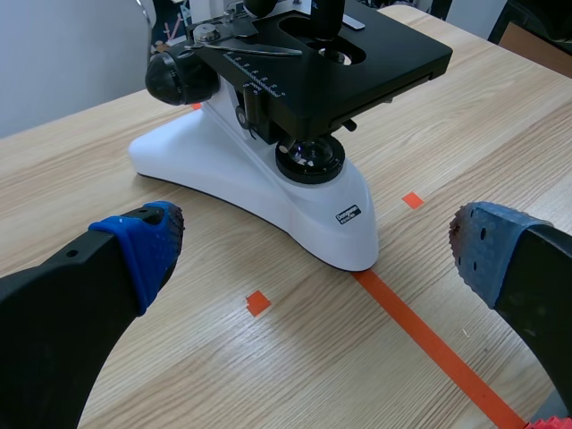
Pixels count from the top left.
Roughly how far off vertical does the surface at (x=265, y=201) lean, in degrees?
10°.
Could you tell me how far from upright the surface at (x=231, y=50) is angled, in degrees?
78°.
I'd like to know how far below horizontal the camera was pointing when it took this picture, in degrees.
51°.
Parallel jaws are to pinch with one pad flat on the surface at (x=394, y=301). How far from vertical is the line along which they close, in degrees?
0°.
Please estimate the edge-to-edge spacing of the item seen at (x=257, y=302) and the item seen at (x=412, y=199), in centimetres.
19.6 cm.
